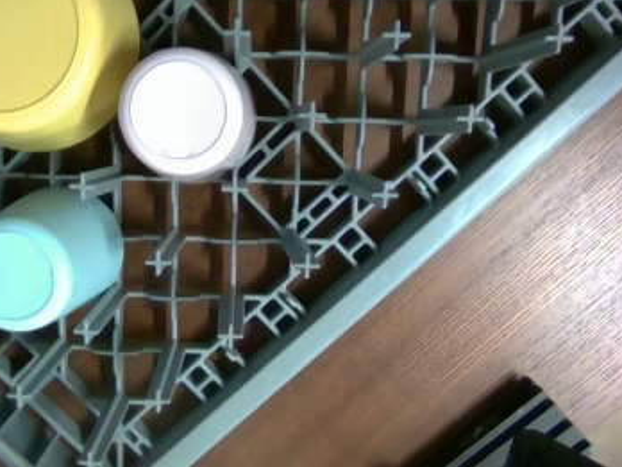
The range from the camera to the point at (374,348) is 405 mm.
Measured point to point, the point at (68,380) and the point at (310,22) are 279 mm apart.
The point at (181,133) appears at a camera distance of 260 mm.
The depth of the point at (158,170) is 265 mm.
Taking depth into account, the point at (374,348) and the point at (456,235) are 93 mm apart.
